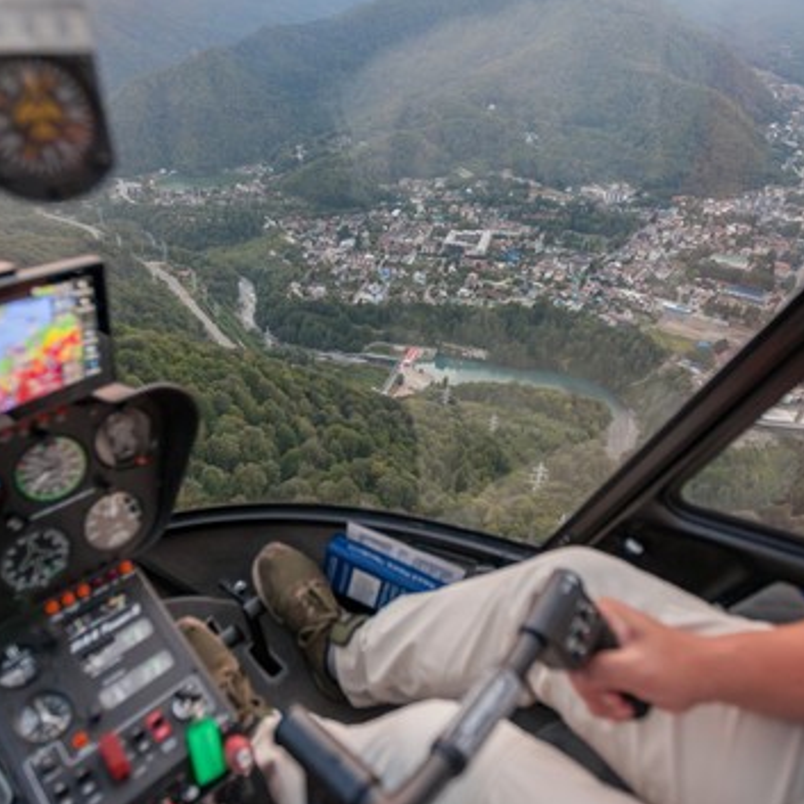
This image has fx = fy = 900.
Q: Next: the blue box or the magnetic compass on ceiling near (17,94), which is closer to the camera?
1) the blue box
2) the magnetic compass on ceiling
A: 2)
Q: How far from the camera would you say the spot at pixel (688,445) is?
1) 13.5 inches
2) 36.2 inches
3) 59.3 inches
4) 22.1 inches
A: 2)
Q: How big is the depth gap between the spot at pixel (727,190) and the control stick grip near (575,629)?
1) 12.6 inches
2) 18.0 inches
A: 1)
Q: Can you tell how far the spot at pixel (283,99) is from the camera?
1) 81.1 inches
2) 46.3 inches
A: 2)
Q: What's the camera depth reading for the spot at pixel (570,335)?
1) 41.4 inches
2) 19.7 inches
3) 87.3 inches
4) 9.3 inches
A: 1)
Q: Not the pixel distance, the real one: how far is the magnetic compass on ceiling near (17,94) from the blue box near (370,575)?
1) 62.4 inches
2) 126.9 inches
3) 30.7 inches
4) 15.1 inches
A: 3)
